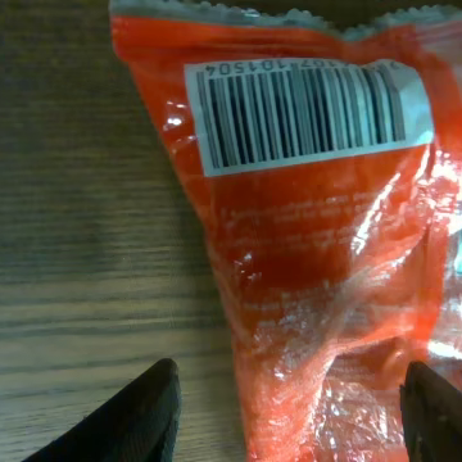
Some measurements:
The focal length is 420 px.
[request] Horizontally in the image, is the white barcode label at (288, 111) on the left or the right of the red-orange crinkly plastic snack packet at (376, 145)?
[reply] left
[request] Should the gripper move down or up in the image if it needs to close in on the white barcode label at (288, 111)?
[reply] up
